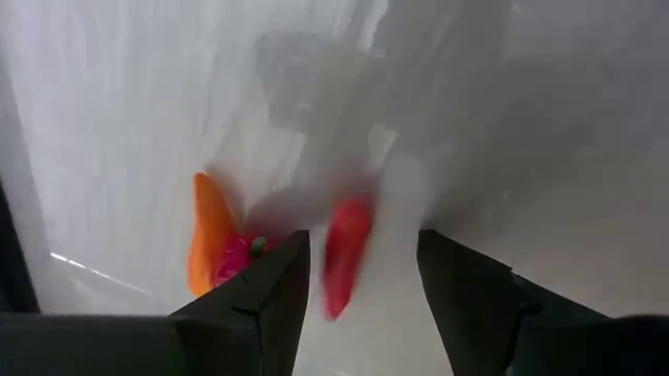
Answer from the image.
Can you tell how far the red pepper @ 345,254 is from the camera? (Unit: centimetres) 10.9
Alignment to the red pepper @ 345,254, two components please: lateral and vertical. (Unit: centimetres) 0.7 left; 0.1 down
